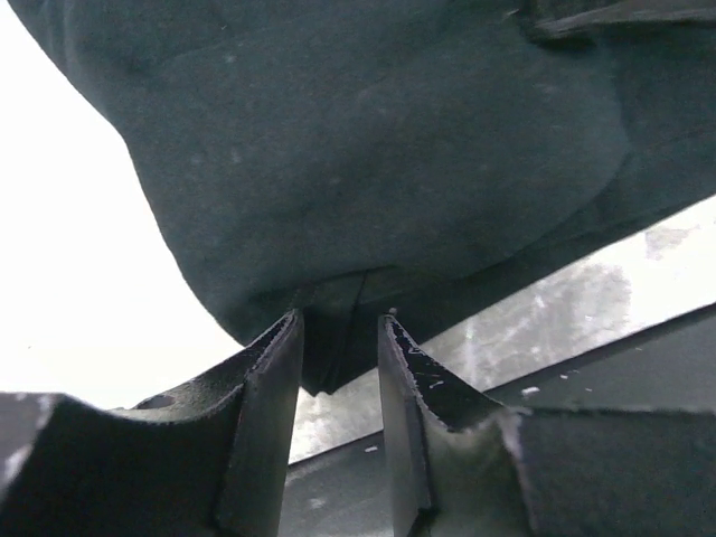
Please tell me the depth of the point at 340,473 as seen from the camera.
Options: 17 cm | 11 cm
Answer:
17 cm
Let me know the depth of the point at 254,477.
Options: 9 cm | 5 cm | 3 cm
Answer:
9 cm
Find the real distance, not the image one, between the point at 340,473 and the point at 312,280.
Options: 8 cm | 4 cm
Answer:
8 cm
I need the actual distance from the point at 248,446 to the point at 254,477, not the on-screen one.
Answer:
1 cm.
What is the Euclidean distance between the point at 550,113 and the point at 321,188?
Options: 7 cm | 4 cm | 15 cm | 29 cm
Answer:
7 cm
Which lies at the greater depth: the point at 248,446 or the point at 312,280?
Options: the point at 312,280 | the point at 248,446
Answer:
the point at 312,280
Depth reading at the point at 203,495?
Options: 9 cm | 6 cm
Answer:
6 cm
Give me the range from the camera to the point at 321,188.
Options: 6 cm | 14 cm | 9 cm
Answer:
14 cm
